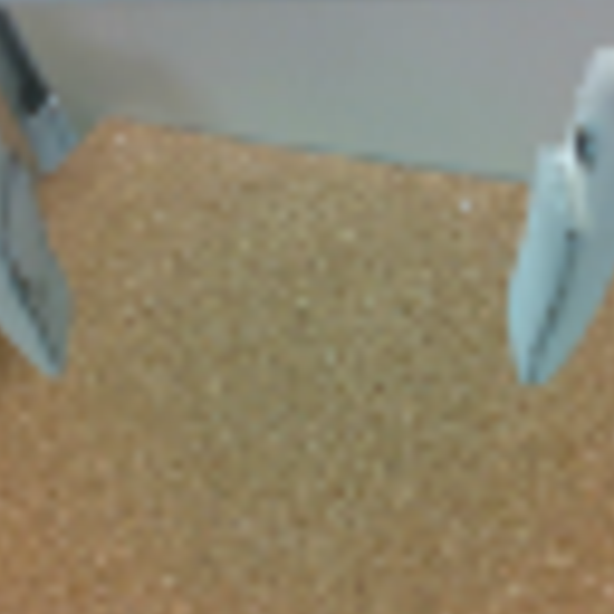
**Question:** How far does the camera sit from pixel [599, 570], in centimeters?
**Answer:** 35.0 centimeters

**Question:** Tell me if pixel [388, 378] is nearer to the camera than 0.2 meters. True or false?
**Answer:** False

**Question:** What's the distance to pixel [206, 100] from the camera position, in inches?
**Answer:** 23.1 inches

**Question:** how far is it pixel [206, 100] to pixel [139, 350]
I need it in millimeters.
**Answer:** 174 millimeters

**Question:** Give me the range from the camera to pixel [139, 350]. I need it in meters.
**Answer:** 0.485 meters

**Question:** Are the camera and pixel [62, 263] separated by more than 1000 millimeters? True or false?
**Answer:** False

